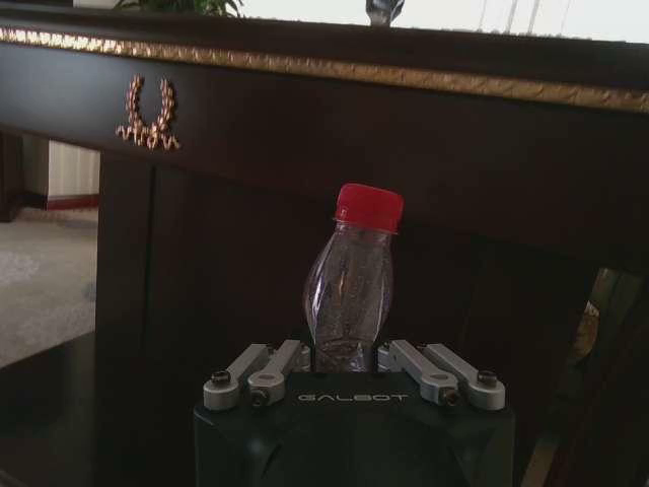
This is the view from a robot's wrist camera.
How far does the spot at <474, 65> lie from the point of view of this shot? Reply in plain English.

Seen from the camera, the spot at <474, 65> lies at a depth of 27.5 cm.

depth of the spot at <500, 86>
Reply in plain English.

From the lens, the spot at <500, 86> is about 27.0 cm away.

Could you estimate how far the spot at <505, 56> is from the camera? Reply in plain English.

Looking through the camera, the spot at <505, 56> is about 26.7 cm away.

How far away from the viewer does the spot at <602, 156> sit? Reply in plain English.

The estimated depth of the spot at <602, 156> from the camera is 25.7 cm.

